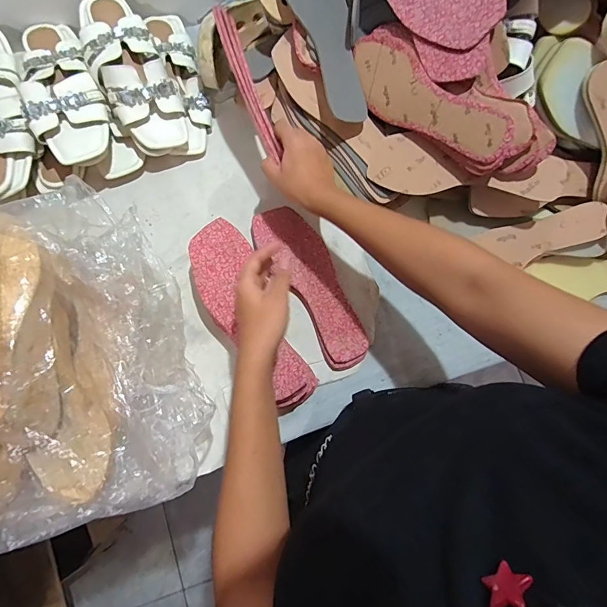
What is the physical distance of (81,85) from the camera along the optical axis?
543mm

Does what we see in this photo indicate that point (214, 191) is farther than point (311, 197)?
Yes

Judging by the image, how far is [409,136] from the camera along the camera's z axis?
0.525 m

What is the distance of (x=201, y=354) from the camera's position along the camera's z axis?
56.4 cm

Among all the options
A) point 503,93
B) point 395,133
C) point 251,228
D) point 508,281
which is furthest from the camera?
point 251,228

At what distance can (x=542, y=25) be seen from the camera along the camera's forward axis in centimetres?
46.9

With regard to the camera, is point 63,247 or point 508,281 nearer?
point 508,281

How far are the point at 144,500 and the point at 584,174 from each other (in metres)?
0.687

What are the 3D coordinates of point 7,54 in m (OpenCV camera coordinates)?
(-0.422, -0.355, 0.554)

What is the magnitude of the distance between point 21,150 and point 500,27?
0.640m

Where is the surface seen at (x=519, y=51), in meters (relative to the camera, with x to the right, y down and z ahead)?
(0.254, -0.298, 0.447)

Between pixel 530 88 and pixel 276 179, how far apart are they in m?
0.337

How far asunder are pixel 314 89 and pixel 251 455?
1.562ft

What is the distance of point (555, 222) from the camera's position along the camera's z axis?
1.789 ft

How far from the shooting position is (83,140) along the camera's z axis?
0.545 meters

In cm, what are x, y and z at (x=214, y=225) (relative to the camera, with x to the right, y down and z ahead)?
(-11.9, -10.5, 52.8)

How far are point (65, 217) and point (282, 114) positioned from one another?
1.077ft

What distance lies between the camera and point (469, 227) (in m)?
0.573

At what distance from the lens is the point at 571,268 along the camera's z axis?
0.583m

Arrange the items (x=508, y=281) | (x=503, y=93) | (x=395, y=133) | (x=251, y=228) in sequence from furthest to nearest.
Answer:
(x=251, y=228)
(x=395, y=133)
(x=503, y=93)
(x=508, y=281)

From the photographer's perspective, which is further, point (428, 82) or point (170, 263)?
point (170, 263)

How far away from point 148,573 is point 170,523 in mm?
149

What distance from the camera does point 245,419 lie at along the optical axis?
0.378 metres
